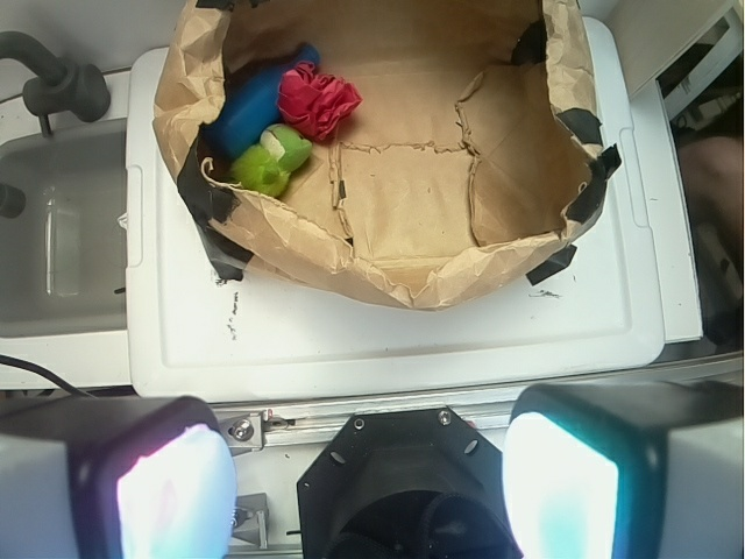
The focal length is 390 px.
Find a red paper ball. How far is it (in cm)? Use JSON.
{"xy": [317, 100], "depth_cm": 26.4}
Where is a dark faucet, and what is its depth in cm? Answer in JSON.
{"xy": [52, 77], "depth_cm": 28.0}
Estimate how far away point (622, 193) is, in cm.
29.2
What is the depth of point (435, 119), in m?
0.301
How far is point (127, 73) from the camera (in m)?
0.326
